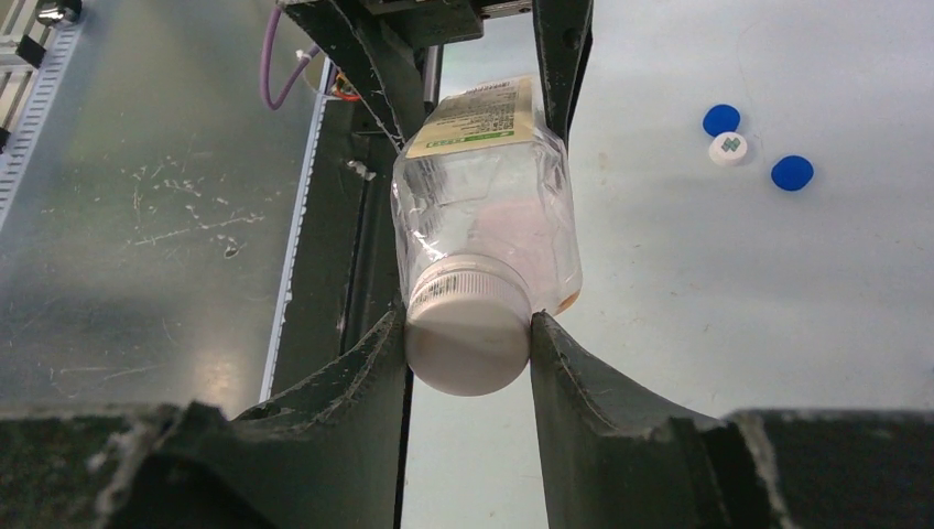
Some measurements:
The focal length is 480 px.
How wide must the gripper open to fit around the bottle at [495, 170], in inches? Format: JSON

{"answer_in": 2.8}

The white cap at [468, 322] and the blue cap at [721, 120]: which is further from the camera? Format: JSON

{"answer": "blue cap"}

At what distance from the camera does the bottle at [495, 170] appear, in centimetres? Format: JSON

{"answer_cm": 18.1}

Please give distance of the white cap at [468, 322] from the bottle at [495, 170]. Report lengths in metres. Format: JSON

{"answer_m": 0.069}

